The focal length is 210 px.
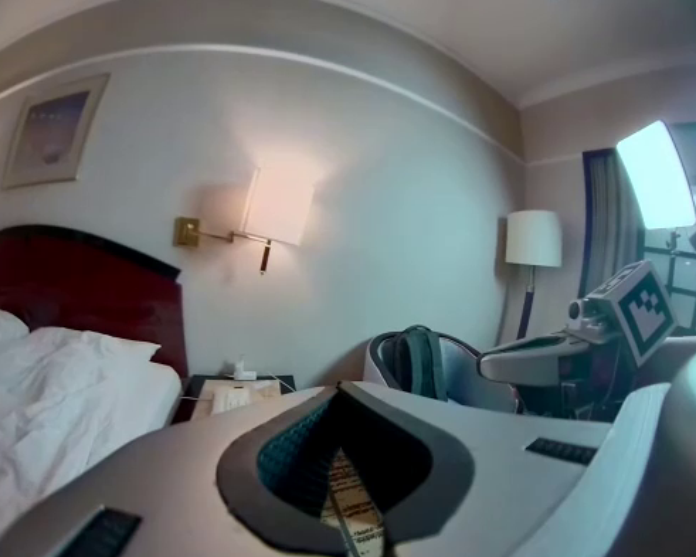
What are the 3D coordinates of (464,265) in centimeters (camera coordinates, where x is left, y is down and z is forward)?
(-82.5, -8.9, 143.1)

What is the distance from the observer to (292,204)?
753mm

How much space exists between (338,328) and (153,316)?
0.91m

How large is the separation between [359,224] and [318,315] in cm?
51.2

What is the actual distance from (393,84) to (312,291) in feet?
4.39

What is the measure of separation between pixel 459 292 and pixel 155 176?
74.88 inches

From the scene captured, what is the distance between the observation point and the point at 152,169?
682 mm

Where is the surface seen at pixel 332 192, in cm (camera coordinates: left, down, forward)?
(7.4, -42.7, 101.1)

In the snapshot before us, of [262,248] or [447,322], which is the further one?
[447,322]

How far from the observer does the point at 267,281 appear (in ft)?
3.15

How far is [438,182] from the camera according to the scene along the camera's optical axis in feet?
4.09

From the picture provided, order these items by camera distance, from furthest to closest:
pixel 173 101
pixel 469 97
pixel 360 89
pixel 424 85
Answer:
pixel 469 97
pixel 424 85
pixel 360 89
pixel 173 101

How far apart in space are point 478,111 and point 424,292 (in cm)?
154.3

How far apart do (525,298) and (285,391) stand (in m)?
1.79

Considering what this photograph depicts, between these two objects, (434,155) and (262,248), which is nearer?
(262,248)

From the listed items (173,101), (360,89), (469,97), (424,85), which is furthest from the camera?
(469,97)

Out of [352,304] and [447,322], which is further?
[447,322]

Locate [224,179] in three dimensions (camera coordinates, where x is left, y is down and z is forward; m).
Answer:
(0.543, -0.443, 0.818)

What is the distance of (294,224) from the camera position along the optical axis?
77.4 centimetres

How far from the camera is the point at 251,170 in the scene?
85.7 cm

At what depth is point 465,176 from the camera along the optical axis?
4.379 ft

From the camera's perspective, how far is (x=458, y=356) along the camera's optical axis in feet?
3.96

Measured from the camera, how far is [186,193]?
0.77m
